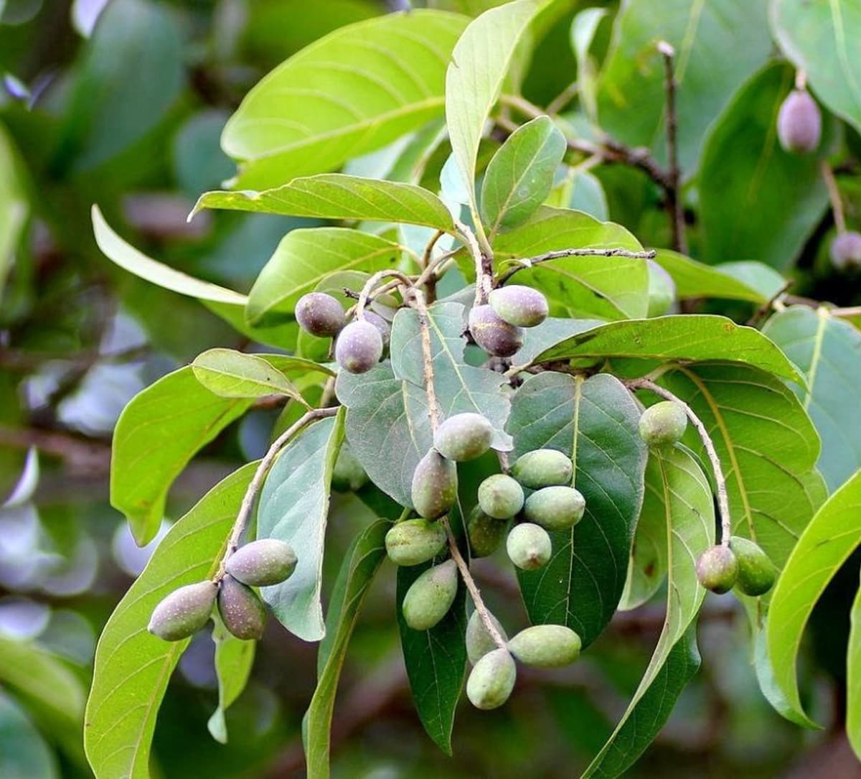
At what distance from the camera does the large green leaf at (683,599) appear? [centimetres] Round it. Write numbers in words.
sixty-five centimetres
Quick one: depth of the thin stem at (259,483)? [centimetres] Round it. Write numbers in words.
sixty-five centimetres
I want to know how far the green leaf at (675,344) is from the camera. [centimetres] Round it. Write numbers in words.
sixty-seven centimetres
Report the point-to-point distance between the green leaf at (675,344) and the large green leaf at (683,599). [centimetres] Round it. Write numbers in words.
nine centimetres
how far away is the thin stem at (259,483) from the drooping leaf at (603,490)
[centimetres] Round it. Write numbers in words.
thirteen centimetres
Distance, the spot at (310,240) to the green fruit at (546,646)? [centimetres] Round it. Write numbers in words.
twenty-three centimetres
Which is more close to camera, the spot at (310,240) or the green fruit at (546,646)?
the green fruit at (546,646)
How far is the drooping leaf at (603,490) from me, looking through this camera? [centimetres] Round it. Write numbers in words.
sixty-seven centimetres
